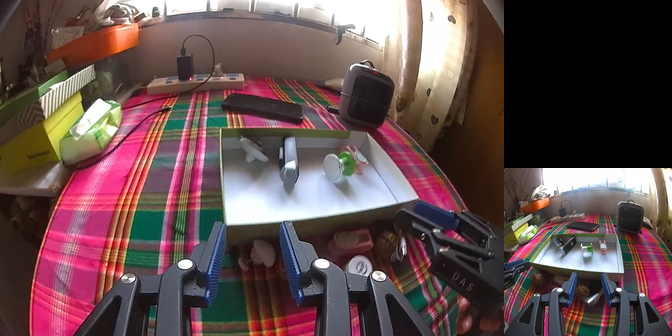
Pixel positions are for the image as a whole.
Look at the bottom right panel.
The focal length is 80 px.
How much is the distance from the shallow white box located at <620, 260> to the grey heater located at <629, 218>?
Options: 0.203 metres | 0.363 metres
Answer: 0.203 metres
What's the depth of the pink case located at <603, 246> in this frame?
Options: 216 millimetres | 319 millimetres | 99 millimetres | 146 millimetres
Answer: 216 millimetres
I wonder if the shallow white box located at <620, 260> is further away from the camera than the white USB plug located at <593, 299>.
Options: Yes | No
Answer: Yes
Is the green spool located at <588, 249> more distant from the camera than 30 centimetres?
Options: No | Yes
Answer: No
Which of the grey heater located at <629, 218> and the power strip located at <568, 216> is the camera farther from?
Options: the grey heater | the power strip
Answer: the power strip
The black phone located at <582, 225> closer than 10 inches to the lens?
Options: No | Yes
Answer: No
